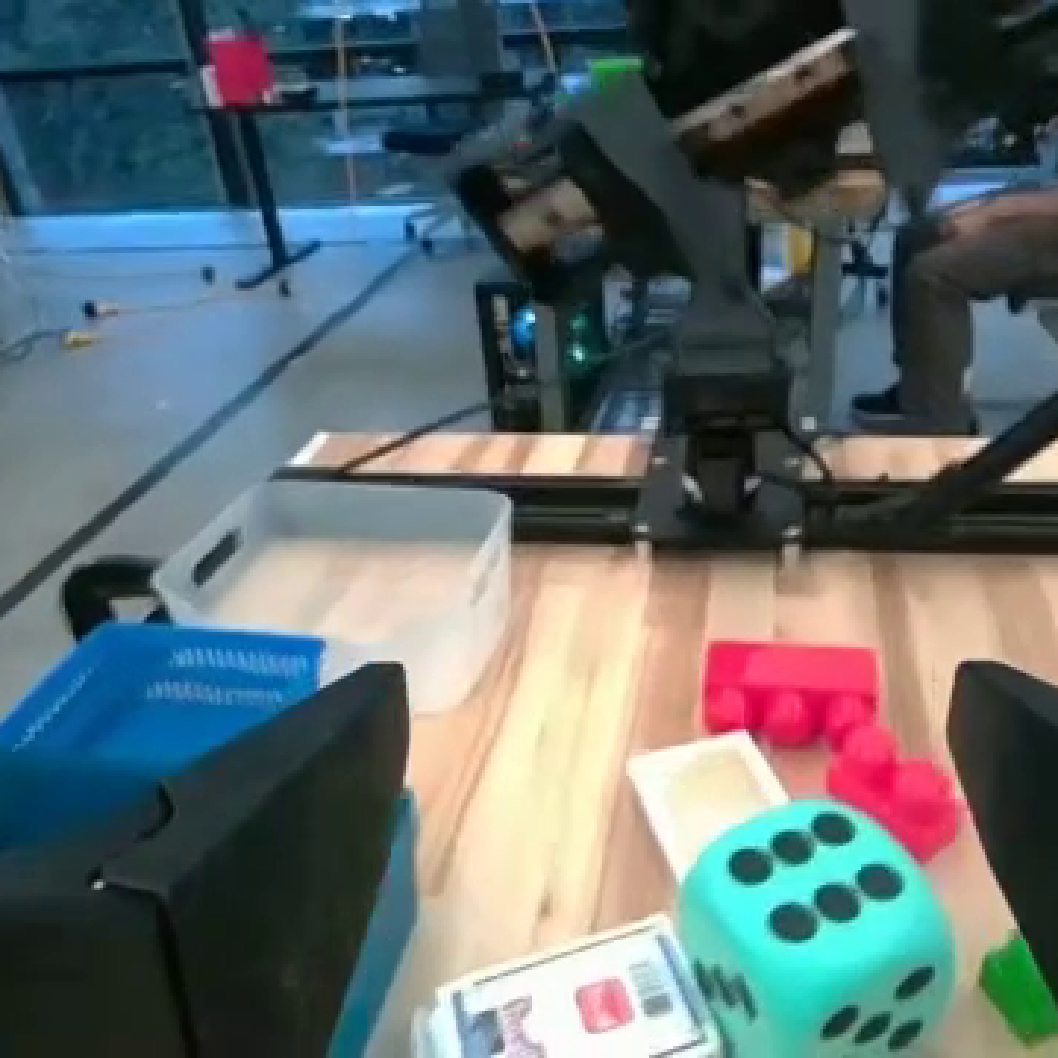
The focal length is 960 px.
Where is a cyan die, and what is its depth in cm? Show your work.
Pixel: (818, 912)
Opposite edges: (677, 928), (947, 928)
Apparent size = 947 - 677 = 270 px
Actual size ≈ 10.5 cm
Distance from the camera = focal length · actual size / apparent size = 960 · 10.5 / 270 = 37.3 cm
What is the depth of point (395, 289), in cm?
438.2
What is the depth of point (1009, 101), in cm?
25.5
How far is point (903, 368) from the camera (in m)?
2.096
